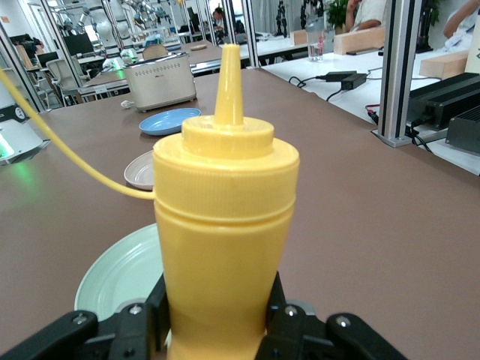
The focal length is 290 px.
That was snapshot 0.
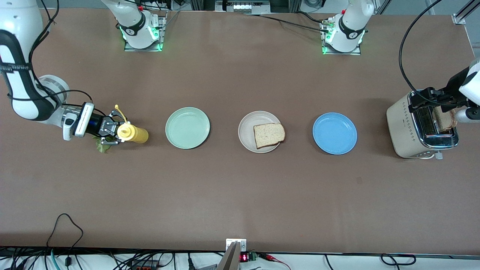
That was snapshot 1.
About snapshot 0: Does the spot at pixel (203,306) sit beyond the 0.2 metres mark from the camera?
nope
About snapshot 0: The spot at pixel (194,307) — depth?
0.11 metres
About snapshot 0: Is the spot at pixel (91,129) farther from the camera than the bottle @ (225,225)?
yep
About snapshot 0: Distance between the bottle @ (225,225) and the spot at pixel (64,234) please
0.51 metres
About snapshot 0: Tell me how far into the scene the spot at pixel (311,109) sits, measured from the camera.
0.86 metres
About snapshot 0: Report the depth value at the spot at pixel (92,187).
0.64 metres
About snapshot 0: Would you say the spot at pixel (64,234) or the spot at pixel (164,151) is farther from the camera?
the spot at pixel (64,234)
